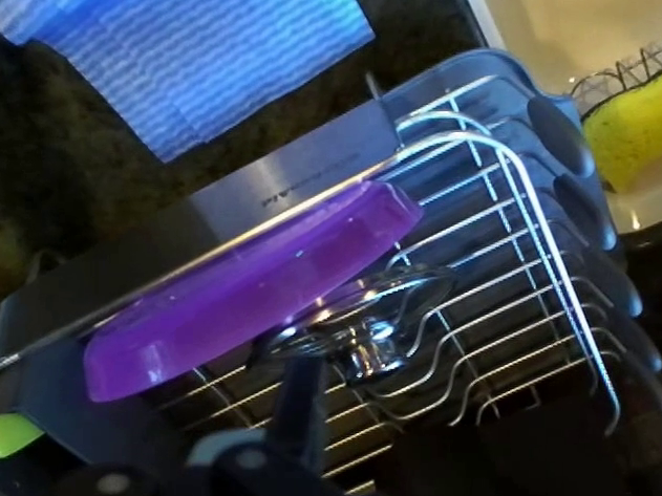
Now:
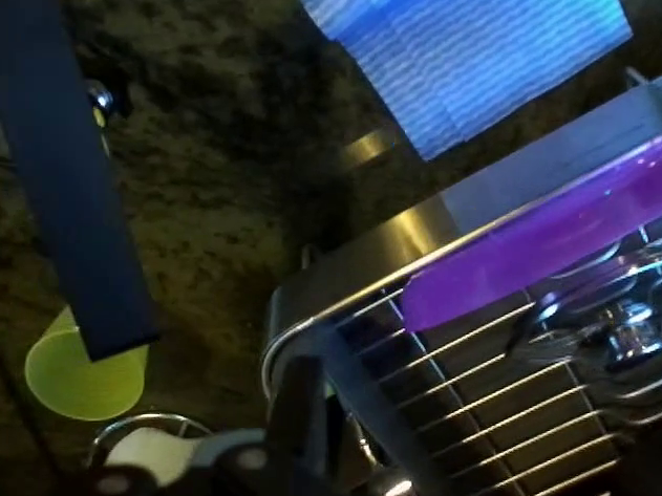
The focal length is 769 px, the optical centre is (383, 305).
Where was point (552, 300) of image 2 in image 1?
[289, 323]
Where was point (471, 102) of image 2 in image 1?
[206, 103]
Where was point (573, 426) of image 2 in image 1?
[346, 416]
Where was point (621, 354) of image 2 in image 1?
[361, 373]
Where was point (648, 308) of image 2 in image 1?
[391, 326]
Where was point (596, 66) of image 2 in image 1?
[340, 67]
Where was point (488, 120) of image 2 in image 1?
[228, 121]
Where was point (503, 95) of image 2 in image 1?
[240, 96]
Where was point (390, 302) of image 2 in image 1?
hidden
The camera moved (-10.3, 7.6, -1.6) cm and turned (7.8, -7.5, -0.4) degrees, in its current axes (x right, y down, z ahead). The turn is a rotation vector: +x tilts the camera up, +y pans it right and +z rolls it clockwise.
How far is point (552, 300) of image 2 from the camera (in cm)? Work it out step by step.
Match in image 1: (289, 323)
Lens distortion: small
With the camera's turn undone = (289, 323) rotated by (-7.8, 7.5, 0.4) degrees = (389, 428)
Disparity in x = 389 - 552 = -163 px
Pixels from centre = 389 - 383 = 6 px
Depth = (focal length * move right - pixels from centre * move ahead) / disparity = (769 * (-10.3) - 6 * (-1.6)) / (-163) = (-7920.7 - (-9.6)) / (-163) = -7911.1 / (-163) = 48.5 cm
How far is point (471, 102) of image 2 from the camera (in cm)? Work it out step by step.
Match in image 1: (206, 103)
Lens distortion: small
With the camera's turn undone = (206, 103) rotated by (-7.8, 7.5, 0.4) degrees = (314, 214)
Disparity in x = 314 - 471 = -157 px
Pixels from centre = 314 - 383 = -69 px
Depth = (focal length * move right - pixels from centre * move ahead) / disparity = (769 * (-10.3) - (-69) * (-1.6)) / (-157) = (-7920.7 - 110.4) / (-157) = -8031.1 / (-157) = 51.2 cm
